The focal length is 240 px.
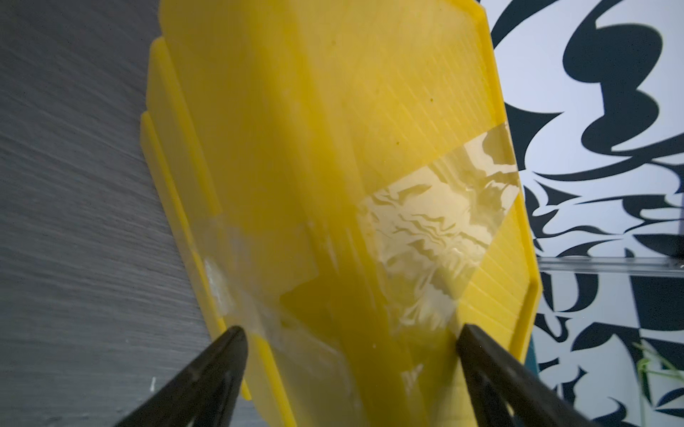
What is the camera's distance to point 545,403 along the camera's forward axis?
58 millimetres

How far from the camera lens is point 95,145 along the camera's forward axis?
189 millimetres

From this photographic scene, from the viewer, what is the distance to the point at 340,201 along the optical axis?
0.06m

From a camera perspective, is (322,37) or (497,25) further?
(497,25)

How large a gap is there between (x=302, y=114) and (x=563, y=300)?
995 mm

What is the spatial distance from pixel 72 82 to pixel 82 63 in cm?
1.8

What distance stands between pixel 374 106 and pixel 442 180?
46mm

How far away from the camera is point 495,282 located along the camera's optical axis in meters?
0.14

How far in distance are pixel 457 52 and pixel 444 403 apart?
0.16 metres

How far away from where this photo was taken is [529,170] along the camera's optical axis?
0.48m

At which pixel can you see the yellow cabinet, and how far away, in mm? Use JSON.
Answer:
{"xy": [333, 147], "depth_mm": 63}

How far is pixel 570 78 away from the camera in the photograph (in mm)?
322

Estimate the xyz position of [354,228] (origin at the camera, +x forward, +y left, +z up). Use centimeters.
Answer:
(6.4, -0.2, -0.5)

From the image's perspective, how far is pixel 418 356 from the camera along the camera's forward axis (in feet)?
0.24

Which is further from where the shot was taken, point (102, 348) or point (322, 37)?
point (102, 348)

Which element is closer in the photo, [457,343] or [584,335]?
[457,343]

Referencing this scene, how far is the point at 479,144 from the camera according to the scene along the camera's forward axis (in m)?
0.14

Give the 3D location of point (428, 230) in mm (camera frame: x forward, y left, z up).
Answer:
(92, -31, -9)
